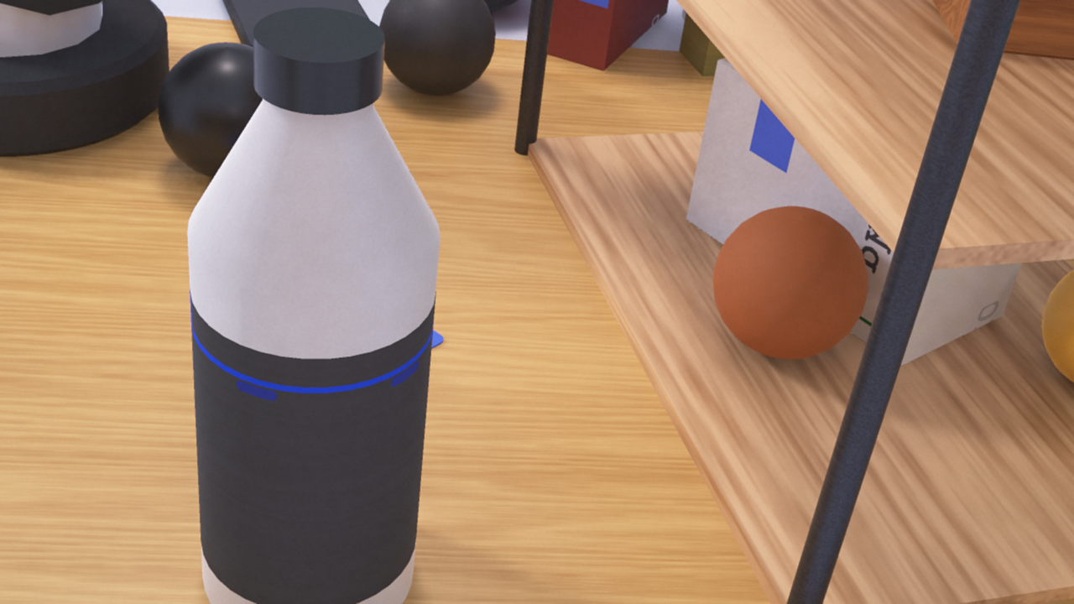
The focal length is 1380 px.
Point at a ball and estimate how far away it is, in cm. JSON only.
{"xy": [208, 104], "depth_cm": 55.6}
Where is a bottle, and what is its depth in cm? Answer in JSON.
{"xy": [311, 330], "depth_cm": 32.8}
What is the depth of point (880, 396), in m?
0.35
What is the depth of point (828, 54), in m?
0.42
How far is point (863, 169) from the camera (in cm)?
36.4
